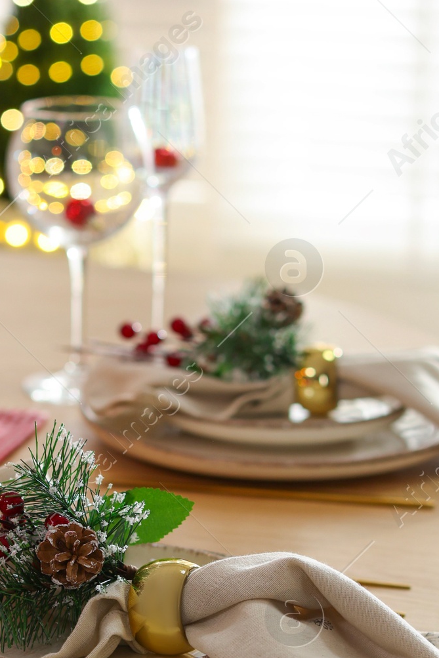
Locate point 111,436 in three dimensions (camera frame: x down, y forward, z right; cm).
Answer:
(9, 123, -9)

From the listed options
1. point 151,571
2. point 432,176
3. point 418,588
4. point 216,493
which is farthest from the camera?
point 432,176

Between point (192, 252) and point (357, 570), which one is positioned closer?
point (357, 570)

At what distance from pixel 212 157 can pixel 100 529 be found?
2954mm

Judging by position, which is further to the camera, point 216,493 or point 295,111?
point 295,111

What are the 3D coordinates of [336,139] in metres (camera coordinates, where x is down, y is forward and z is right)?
(-0.45, 3.63, 0.28)

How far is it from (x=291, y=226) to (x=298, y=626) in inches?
116

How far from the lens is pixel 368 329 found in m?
1.64

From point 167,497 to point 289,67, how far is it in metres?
2.86

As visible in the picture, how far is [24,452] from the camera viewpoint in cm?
121

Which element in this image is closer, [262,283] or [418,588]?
[418,588]

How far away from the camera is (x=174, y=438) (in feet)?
4.04

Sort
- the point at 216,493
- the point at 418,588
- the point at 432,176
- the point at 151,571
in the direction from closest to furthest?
the point at 151,571 < the point at 418,588 < the point at 216,493 < the point at 432,176

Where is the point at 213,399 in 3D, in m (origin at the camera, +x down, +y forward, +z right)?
(0.06, 1.27, -0.01)

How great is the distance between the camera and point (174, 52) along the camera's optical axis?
1483 mm

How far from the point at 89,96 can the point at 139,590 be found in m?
2.78

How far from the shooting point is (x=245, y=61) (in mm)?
3659

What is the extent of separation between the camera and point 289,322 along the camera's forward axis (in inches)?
49.7

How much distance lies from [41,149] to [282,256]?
2.41m

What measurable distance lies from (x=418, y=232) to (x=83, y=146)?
232 centimetres

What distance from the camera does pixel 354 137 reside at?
3616 mm

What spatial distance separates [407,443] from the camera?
124 cm

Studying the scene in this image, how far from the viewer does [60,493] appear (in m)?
0.84
